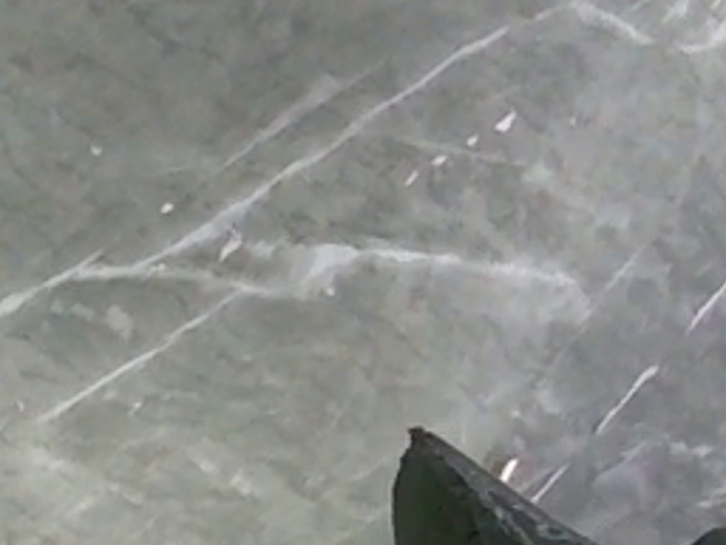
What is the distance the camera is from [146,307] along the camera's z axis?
0.953ft

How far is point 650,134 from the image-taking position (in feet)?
1.174

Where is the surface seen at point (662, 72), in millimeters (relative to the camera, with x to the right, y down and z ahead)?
(80, -54, 354)

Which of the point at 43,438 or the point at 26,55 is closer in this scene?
the point at 26,55

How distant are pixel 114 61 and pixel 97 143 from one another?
19 mm

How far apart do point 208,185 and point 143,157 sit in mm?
18

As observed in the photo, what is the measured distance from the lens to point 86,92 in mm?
267

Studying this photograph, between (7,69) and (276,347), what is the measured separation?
0.101 m

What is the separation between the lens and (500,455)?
36.5 centimetres

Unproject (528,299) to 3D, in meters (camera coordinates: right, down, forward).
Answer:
(0.044, 0.008, 0.353)

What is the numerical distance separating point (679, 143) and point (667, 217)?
21 millimetres

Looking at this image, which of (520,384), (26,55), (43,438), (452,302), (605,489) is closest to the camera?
(26,55)

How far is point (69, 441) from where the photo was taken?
0.290 meters

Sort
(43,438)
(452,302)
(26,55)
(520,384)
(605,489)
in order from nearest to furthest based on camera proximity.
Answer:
(26,55), (43,438), (452,302), (520,384), (605,489)

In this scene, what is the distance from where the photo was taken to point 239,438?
31.5 centimetres

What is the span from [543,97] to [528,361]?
0.248 feet

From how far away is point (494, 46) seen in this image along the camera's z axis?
12.66 inches

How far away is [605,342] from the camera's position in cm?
37.2

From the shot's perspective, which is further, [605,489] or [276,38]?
[605,489]

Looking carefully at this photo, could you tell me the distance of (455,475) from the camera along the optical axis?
0.420 ft

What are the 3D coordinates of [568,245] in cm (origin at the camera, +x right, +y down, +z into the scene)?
(5.5, -0.7, 35.4)

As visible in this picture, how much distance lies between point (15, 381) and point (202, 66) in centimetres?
8.5

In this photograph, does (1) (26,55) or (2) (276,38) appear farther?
(2) (276,38)
